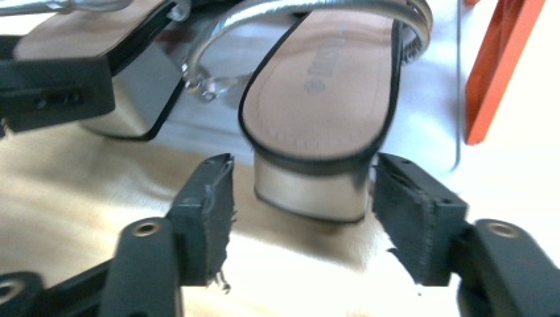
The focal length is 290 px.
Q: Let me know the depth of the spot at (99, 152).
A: 172 mm
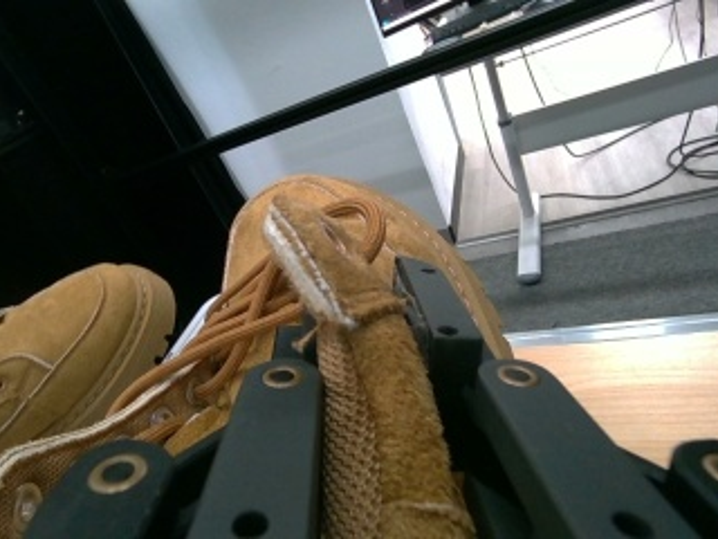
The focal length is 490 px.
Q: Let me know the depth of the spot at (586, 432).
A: 64 mm
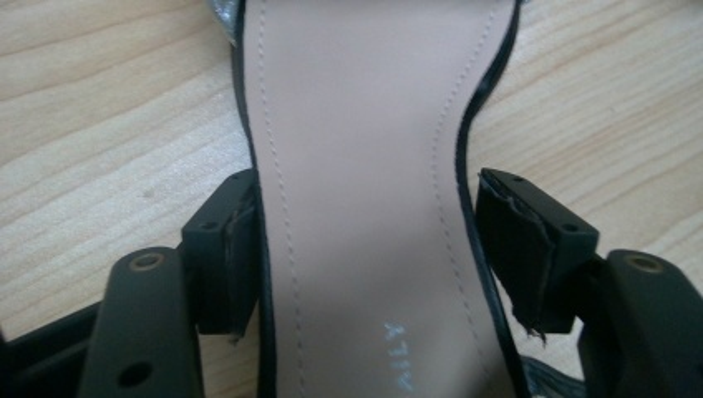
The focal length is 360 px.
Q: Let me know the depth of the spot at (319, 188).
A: 88 mm
